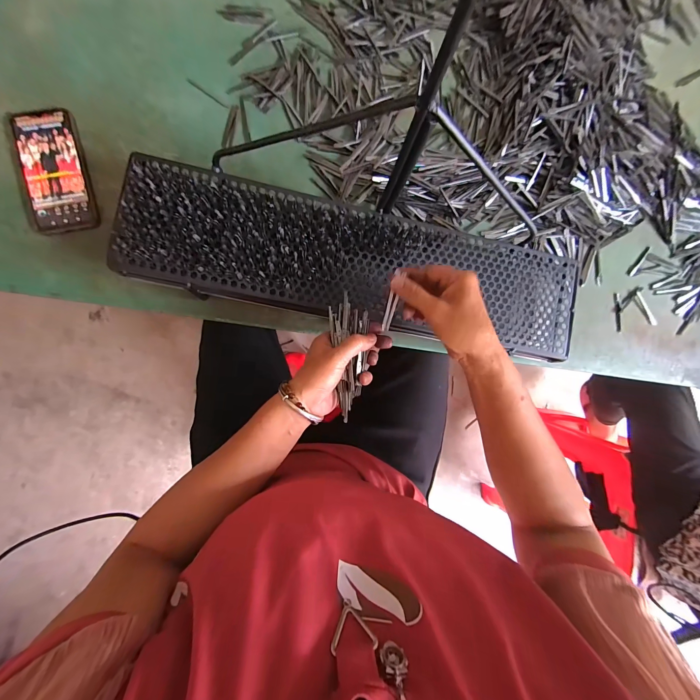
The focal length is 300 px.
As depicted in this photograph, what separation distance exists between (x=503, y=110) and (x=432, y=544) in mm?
621

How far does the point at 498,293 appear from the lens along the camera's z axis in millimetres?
405

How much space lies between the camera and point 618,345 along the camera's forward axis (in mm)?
510

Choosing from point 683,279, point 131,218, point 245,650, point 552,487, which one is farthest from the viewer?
point 683,279

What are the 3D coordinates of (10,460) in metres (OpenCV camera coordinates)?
(-1.075, 0.351, 0.939)

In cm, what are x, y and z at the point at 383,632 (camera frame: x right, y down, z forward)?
(2.2, 19.1, 20.0)

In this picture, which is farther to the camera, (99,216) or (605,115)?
(605,115)

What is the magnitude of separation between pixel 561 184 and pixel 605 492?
2.383 ft

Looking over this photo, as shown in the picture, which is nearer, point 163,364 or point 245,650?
point 245,650

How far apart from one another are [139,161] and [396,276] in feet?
1.093

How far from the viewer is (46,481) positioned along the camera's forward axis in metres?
0.975

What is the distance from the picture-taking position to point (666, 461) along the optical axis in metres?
0.586

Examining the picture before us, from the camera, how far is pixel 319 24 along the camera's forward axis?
45.4 cm

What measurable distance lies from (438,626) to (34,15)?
2.731ft

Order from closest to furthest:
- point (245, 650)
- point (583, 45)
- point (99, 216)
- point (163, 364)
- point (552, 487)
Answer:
1. point (245, 650)
2. point (552, 487)
3. point (99, 216)
4. point (583, 45)
5. point (163, 364)

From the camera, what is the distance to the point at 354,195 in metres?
0.453

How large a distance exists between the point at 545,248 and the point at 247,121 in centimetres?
51.0

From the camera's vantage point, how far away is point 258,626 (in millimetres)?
180

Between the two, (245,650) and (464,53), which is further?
(464,53)

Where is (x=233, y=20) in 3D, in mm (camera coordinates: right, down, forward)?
(-176, -495, 446)

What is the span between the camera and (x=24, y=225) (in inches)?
15.70

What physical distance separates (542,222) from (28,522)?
164.7 centimetres

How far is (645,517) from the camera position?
635 mm
